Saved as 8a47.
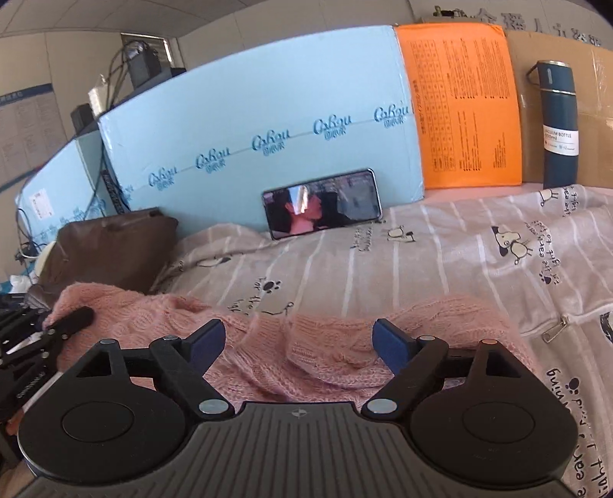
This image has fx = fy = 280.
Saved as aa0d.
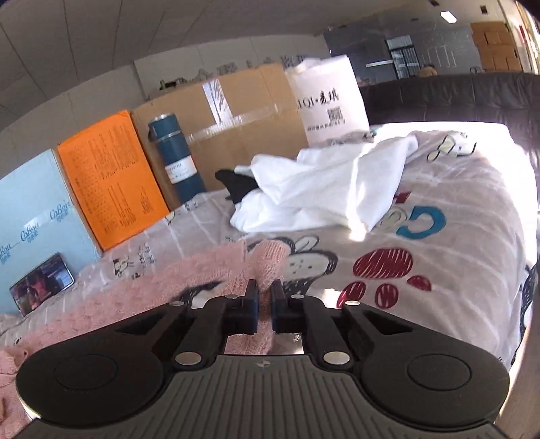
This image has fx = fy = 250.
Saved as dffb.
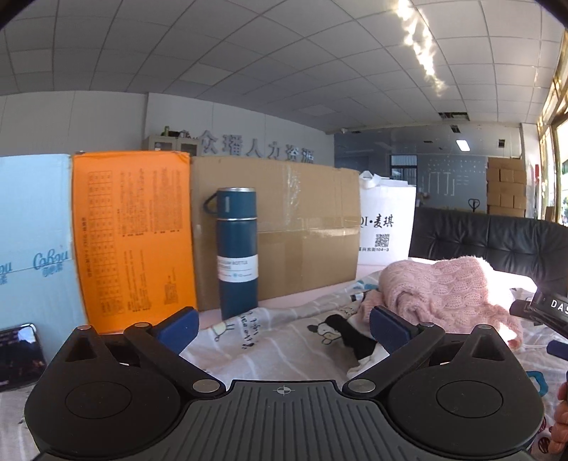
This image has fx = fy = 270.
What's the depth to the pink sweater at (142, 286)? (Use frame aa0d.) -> 10.3 in
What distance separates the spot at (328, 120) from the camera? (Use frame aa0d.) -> 29.2 in
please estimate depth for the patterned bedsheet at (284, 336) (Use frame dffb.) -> 13.0 in
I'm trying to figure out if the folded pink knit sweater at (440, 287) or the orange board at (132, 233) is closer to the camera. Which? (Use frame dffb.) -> the folded pink knit sweater
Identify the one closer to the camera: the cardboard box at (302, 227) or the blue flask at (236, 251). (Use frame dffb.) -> the blue flask
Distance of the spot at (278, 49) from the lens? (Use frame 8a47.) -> 12.1 in
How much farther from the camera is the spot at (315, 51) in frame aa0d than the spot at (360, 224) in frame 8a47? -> 175.6 in
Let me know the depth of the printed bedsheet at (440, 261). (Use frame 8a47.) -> 10.1 in
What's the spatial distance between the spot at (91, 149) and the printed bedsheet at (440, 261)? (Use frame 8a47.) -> 22.4 in
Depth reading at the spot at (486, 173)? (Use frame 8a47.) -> 15.5 in
